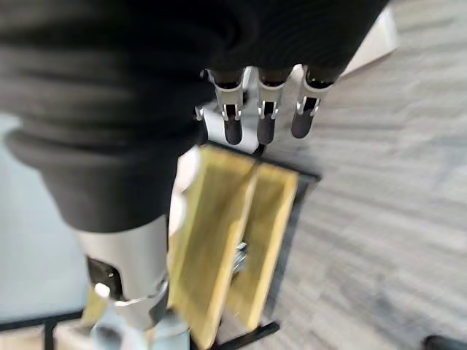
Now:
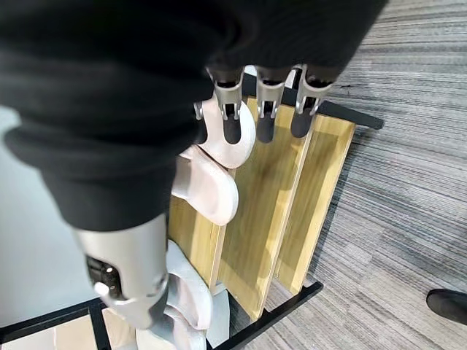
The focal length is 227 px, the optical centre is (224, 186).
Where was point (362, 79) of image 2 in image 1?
[306, 143]
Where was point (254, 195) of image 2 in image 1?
[214, 226]
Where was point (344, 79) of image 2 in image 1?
[294, 142]
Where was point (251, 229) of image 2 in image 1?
[210, 257]
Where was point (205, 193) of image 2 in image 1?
hidden
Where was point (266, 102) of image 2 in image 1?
on the gripper
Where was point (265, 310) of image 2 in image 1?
[218, 342]
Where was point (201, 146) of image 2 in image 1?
hidden
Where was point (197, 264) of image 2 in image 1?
hidden
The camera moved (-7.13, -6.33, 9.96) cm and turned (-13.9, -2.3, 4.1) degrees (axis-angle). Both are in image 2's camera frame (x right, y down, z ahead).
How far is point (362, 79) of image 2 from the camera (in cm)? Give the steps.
Same point in image 1: (306, 143)
Lens distortion: small
Without the rotation = (306, 143) rotated by (13.9, 2.3, -4.1) degrees = (318, 74)
Shift in x = 318 - 362 = -44 px
Pixels from centre = 318 - 224 = 94 px
Depth = (focal length * move right - pixels from centre * move ahead) / shift = (227 * (-7.13) - 94 * 9.96) / (-44) = (-1618.51 - 936.24) / (-44) = -2554.75 / (-44) = 58.1 cm
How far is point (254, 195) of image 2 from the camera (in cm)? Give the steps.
Same point in image 1: (214, 226)
Lens distortion: small
Without the rotation = (214, 226) rotated by (13.9, 2.3, -4.1) degrees = (224, 171)
Shift in x = 224 - 254 = -30 px
Pixels from centre = 224 - 224 = 0 px
Depth = (focal length * move right - pixels from centre * move ahead) / shift = (227 * (-7.13) - 0 * 9.96) / (-30) = (-1618.51 - 0) / (-30) = -1618.51 / (-30) = 54.0 cm
